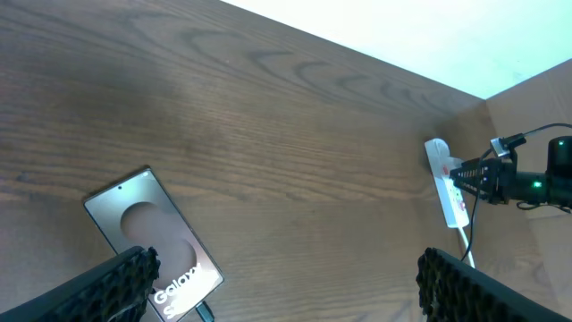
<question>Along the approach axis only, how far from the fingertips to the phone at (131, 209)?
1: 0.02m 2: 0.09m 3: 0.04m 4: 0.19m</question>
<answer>4</answer>
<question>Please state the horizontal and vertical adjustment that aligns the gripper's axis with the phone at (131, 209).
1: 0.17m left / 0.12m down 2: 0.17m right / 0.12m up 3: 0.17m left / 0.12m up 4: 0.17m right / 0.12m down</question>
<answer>1</answer>
